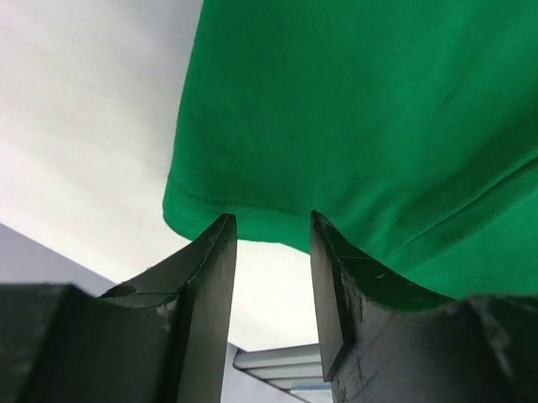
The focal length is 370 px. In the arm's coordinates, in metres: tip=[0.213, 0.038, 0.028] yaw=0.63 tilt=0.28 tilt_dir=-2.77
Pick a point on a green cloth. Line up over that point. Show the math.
Green cloth: at (380, 88)
Going straight down, the gripper lands at: (279, 201)
Error right in the image ≈ 0.031 m
Error up in the image ≈ 0.059 m
Image right, in the arm's axes = (cos(yaw), sin(yaw)) = (cos(0.63), sin(0.63)) = (0.808, 0.589)
Image up, in the arm's axes = (-sin(yaw), cos(yaw)) = (-0.589, 0.808)
Move = error right * image right + error up * image up = 0.031 * (0.808, 0.589) + 0.059 * (-0.589, 0.808) = (-0.010, 0.066) m
Goal = tip + move = (0.213, 0.038) + (-0.010, 0.066) = (0.203, 0.104) m
Length of the move = sqrt((-0.010)^2 + 0.066^2) = 0.067 m
Lined up already (within 0.02 m)? 0.067 >= 0.02, so no
